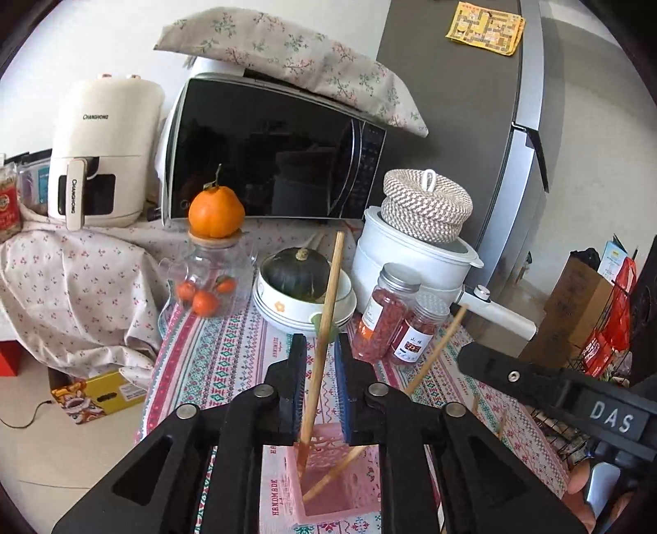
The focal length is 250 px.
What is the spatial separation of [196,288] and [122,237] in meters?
0.185

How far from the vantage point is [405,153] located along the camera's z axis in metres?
0.683

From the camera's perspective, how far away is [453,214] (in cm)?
32.6

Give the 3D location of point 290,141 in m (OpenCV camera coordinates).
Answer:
(-0.057, -0.253, 0.421)

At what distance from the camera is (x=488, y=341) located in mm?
1088

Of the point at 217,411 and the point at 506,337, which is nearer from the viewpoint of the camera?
the point at 217,411

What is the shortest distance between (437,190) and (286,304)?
0.328 meters

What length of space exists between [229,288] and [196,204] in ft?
0.534

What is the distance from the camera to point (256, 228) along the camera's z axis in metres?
0.507

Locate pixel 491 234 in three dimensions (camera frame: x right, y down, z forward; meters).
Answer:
(0.425, -0.106, 0.518)

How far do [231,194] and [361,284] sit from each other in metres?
0.268

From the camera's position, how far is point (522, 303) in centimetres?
176.3

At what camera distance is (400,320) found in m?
0.340

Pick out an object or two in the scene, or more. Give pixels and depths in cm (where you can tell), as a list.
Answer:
- pink lattice basket (328, 497)
- wooden chopstick (324, 325): 13.8 cm
- microwave (267, 152): 40.7 cm

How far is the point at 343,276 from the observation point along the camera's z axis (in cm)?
43.2

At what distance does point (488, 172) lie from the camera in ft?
1.620

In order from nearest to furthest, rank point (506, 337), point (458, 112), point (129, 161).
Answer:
1. point (129, 161)
2. point (458, 112)
3. point (506, 337)

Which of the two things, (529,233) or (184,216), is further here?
(529,233)
